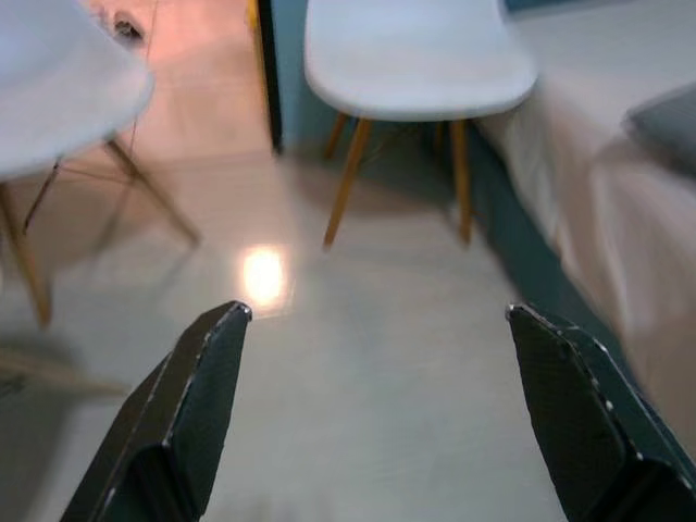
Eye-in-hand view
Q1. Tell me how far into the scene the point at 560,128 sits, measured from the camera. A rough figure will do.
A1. 30 inches

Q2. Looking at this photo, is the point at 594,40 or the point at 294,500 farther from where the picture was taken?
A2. The point at 594,40

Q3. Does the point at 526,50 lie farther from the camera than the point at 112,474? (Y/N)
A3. Y

